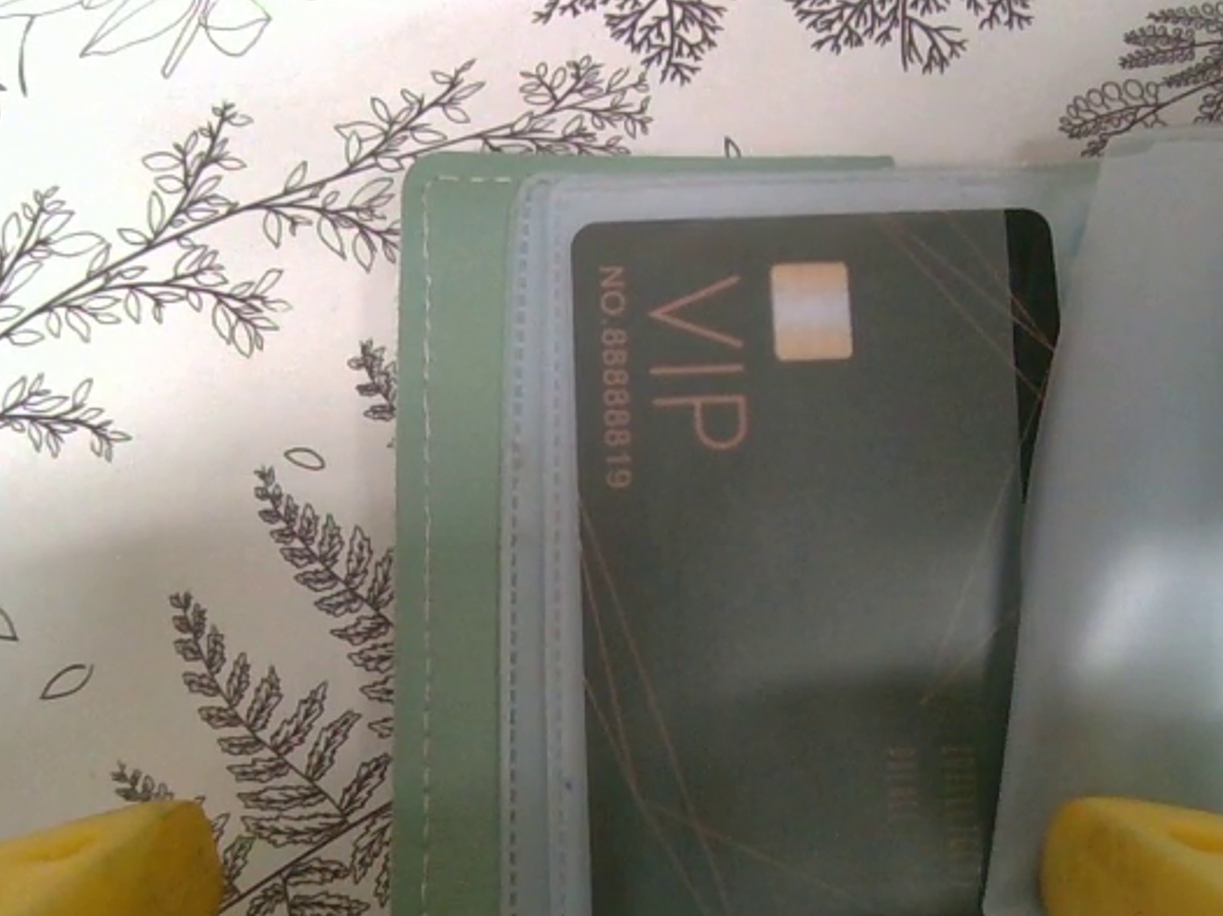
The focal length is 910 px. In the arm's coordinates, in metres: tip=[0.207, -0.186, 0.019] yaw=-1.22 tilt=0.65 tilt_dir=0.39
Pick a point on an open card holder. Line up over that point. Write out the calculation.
Open card holder: at (453, 644)
Spot straight below the gripper: (663, 837)
Offset right in the image ≈ -0.023 m
Offset up in the image ≈ 0.020 m
Image right, in the arm's axes = (cos(yaw), sin(yaw)) = (cos(-1.22), sin(-1.22)) = (0.344, -0.939)
Image up, in the arm's axes = (-sin(yaw), cos(yaw)) = (0.939, 0.344)
Move = offset right · image right + offset up · image up = -0.023 · (0.344, -0.939) + 0.020 · (0.939, 0.344) = (0.011, 0.028) m
Target = tip + move = (0.207, -0.186) + (0.011, 0.028) = (0.218, -0.158) m
Length of the move = √(0.011² + 0.028²) = 0.030 m
Lined up before the move (within 0.02 m)? 0.030 ≥ 0.02, so no
